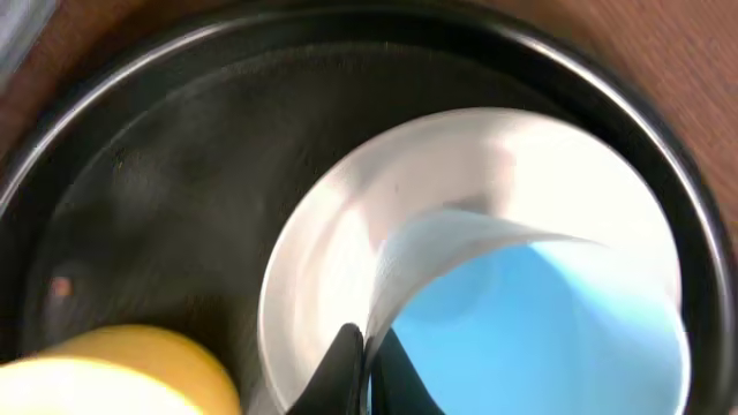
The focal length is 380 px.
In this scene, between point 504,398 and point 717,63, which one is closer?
point 504,398

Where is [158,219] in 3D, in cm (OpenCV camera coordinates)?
(-9.5, 0.6, 17.1)

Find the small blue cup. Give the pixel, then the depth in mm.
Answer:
[542,323], 137 mm

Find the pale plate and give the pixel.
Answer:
(334, 254)

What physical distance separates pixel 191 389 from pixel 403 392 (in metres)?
0.121

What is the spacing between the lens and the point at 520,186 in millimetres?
169

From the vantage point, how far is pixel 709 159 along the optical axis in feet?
0.594

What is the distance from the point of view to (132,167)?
0.166 m

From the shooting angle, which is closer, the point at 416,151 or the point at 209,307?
the point at 416,151

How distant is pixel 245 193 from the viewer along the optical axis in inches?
6.72

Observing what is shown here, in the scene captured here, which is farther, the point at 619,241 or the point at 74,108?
the point at 619,241

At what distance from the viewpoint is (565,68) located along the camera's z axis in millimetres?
149

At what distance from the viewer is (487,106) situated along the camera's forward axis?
0.548 feet

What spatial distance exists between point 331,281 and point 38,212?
5.22 inches

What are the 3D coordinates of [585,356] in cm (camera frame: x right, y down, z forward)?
(7.0, 4.8, 11.8)

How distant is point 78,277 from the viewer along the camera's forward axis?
174 mm

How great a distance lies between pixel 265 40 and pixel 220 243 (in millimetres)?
92

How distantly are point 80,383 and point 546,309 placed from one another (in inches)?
6.75

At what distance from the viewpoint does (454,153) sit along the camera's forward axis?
0.534ft
